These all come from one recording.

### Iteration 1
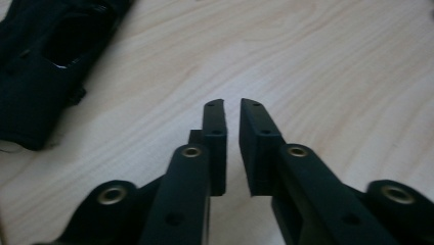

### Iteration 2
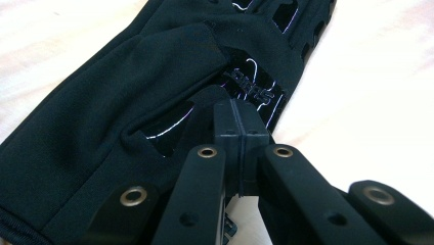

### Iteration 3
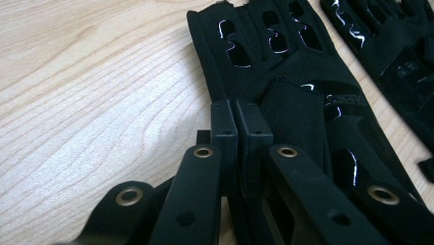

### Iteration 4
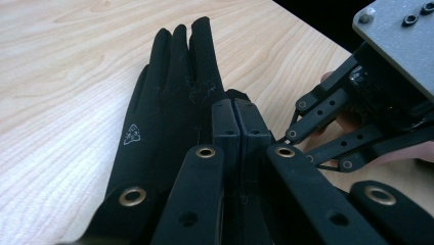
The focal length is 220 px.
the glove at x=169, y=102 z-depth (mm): 177
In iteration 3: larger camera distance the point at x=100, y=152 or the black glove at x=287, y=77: black glove at x=287, y=77
